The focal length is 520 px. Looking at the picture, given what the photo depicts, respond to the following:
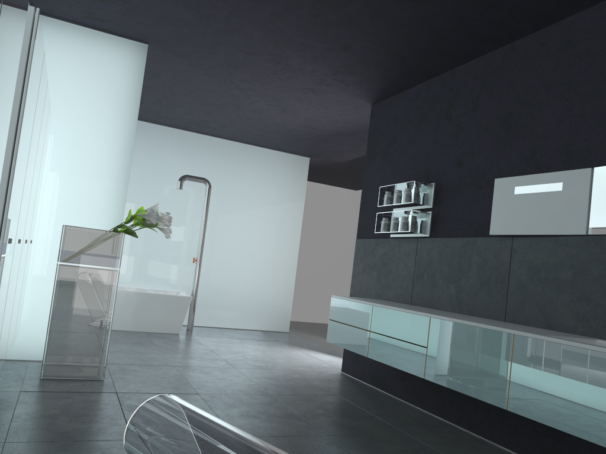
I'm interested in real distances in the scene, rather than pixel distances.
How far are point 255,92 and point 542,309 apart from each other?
4938mm

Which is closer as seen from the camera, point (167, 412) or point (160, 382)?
point (167, 412)

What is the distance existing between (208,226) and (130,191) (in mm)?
1612

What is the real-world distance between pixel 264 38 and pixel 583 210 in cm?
365

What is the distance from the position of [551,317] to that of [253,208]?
7299mm

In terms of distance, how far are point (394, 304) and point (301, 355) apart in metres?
3.11

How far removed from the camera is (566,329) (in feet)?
13.6

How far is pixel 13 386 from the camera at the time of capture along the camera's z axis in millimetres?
4642

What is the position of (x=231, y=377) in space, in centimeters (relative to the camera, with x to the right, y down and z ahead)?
(-83, 161, 609)

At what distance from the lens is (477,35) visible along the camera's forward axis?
507cm

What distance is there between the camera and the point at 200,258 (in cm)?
957

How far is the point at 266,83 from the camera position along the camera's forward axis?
23.3 feet

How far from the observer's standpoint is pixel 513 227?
184 inches

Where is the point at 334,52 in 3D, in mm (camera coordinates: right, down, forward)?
(353, -2079, 5855)

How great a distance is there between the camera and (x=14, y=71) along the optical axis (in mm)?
2259

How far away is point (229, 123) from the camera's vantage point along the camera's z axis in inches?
370

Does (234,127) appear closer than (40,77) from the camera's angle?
No

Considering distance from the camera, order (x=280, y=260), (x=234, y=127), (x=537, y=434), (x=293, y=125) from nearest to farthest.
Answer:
(x=537, y=434) → (x=293, y=125) → (x=234, y=127) → (x=280, y=260)

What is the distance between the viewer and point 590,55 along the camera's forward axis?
4308 mm

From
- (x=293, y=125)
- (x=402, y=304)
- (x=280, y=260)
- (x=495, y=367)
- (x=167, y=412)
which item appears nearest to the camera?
(x=167, y=412)

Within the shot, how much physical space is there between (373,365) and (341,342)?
0.94 m

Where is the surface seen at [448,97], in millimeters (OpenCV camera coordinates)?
(1643, -1598, 5932)

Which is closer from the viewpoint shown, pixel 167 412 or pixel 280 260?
pixel 167 412
